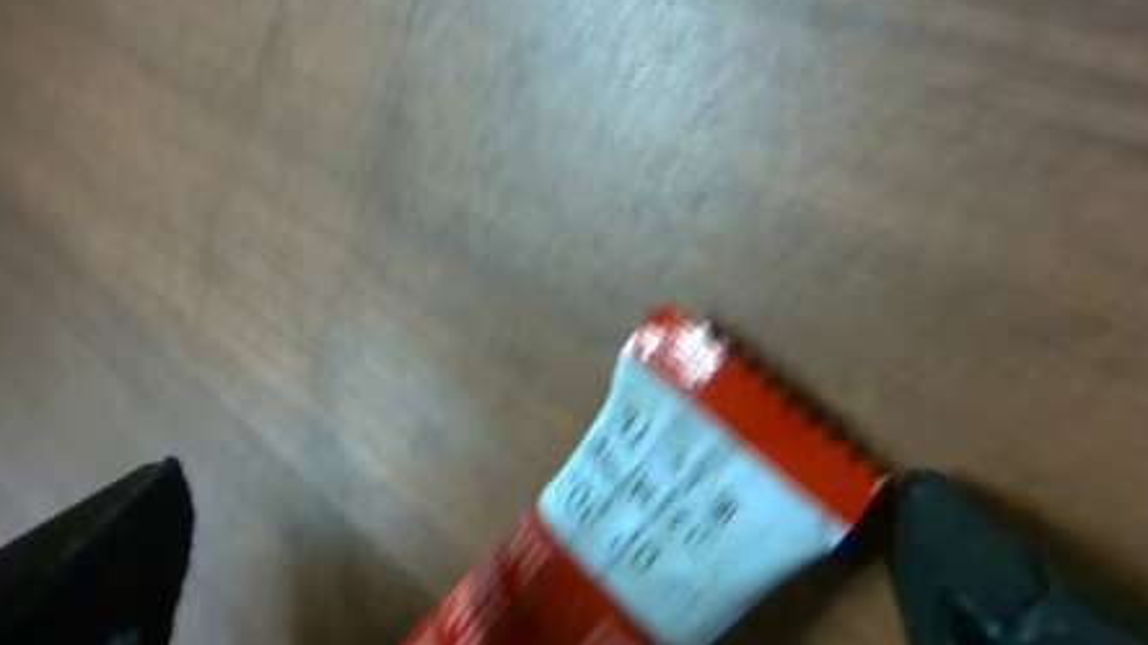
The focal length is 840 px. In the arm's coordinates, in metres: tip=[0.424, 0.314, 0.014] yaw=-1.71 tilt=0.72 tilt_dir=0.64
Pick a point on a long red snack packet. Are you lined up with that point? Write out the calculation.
Long red snack packet: pixel (716, 488)
Where the gripper would land if it went straight down: (606, 478)
Error right in the picture: about 0.014 m
Error up in the picture: about 0.001 m
Picture right, in the arm's axes = (cos(yaw), sin(yaw)) = (cos(-1.71), sin(-1.71)) = (-0.139, -0.990)
Picture up, in the arm's axes = (-sin(yaw), cos(yaw)) = (0.990, -0.139)
Move = error right * picture right + error up * picture up = 0.014 * (-0.139, -0.990) + 0.001 * (0.990, -0.139) = (-0.001, -0.014) m
Goal = tip + move = (0.424, 0.314) + (-0.001, -0.014) = (0.423, 0.300) m
Length of the move = sqrt((-0.001)^2 + (-0.014)^2) = 0.014 m
Lined up (within 0.02 m)? 0.014 < 0.02, so yes
